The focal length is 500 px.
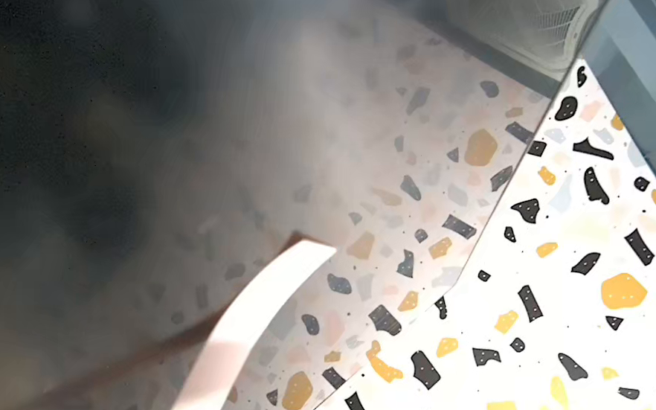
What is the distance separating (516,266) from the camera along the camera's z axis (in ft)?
2.535

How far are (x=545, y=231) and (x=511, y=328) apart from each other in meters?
0.148

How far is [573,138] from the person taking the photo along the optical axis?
2.661 feet

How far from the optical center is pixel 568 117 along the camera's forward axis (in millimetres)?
817

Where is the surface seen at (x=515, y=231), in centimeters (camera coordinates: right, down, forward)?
(28.3, 4.2, 78.2)

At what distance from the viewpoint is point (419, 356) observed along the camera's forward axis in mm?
756

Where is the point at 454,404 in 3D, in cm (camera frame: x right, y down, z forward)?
(18.6, 28.1, 74.1)

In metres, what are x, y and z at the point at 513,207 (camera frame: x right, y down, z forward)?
(0.280, 0.008, 0.787)

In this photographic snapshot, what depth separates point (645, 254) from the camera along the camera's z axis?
78.5 centimetres

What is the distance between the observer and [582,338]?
0.757 m

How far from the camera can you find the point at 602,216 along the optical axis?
79.1cm

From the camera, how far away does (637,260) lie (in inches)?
30.79

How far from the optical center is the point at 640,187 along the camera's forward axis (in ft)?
2.641
